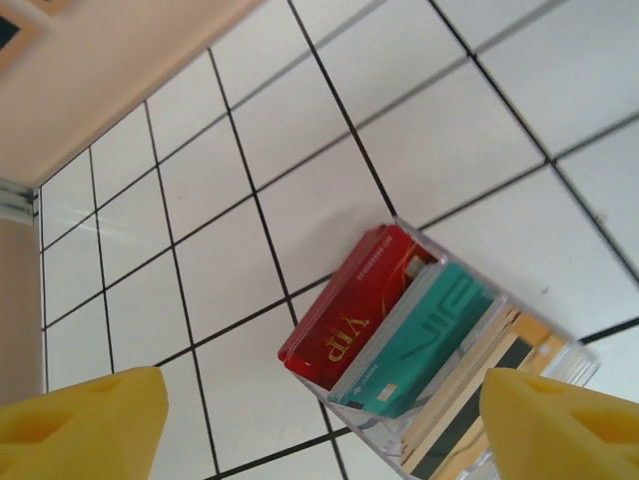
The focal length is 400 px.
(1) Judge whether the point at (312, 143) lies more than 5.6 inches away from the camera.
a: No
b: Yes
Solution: b
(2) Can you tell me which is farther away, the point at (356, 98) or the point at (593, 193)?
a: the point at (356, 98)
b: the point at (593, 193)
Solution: a
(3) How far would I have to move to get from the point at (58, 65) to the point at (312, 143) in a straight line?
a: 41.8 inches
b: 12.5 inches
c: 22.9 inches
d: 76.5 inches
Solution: b
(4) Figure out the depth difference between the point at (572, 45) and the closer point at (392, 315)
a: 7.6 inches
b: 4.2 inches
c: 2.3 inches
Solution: c
